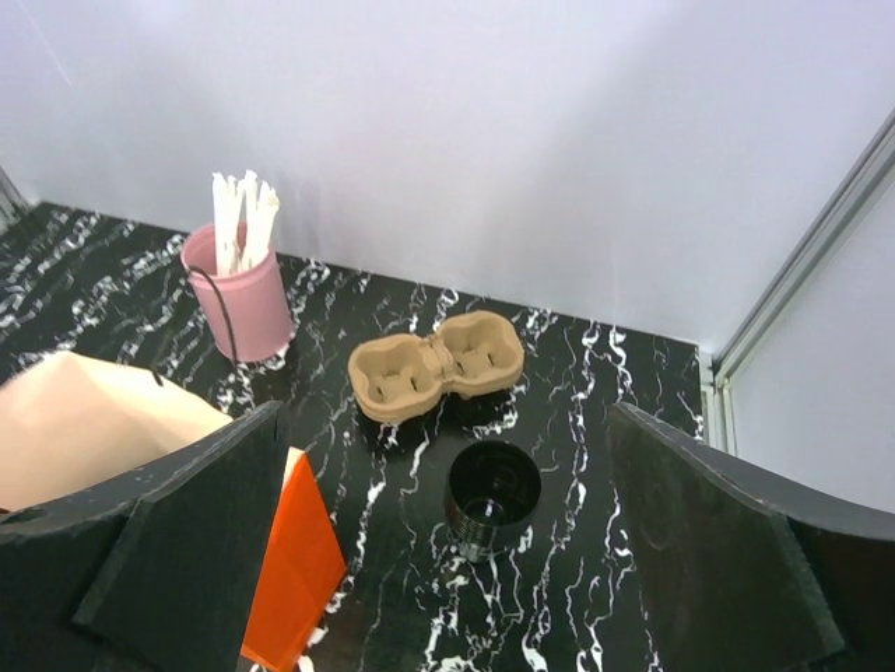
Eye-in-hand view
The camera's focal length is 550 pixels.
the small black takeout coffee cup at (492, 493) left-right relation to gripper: right
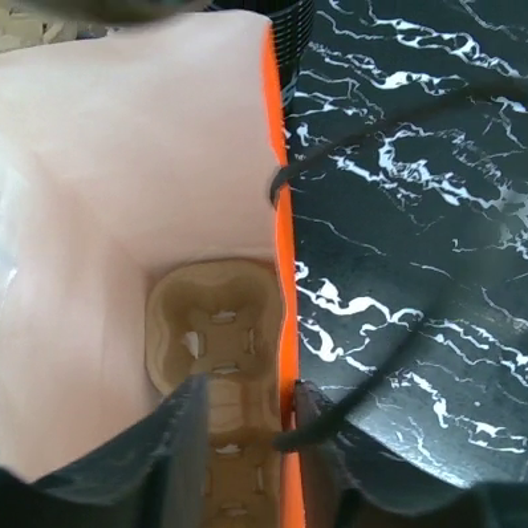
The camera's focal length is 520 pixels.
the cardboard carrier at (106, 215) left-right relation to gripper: left
